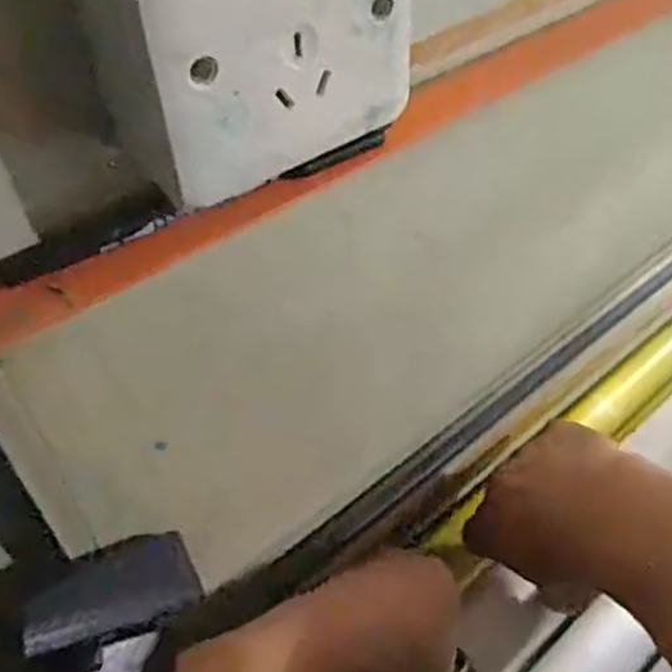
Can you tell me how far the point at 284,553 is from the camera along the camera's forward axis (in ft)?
1.34

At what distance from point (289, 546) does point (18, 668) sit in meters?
0.12

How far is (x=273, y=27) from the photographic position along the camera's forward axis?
204mm

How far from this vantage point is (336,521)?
0.42 metres

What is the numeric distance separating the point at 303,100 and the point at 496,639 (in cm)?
36.4

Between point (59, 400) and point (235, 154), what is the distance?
9.8cm

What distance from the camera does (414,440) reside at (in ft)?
1.43

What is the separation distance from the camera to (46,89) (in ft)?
0.74

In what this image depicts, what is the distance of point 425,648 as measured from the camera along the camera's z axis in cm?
38.4

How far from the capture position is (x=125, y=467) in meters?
0.30

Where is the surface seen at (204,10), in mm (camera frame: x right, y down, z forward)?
(-32, -81, 190)

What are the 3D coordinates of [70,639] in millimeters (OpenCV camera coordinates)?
(-82, 95, 275)

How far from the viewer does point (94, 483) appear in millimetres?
293

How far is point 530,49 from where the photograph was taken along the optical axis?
34.1 cm

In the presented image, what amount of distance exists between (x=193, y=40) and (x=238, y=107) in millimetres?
24

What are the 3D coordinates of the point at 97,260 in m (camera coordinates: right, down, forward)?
(-0.072, -0.025, 0.251)
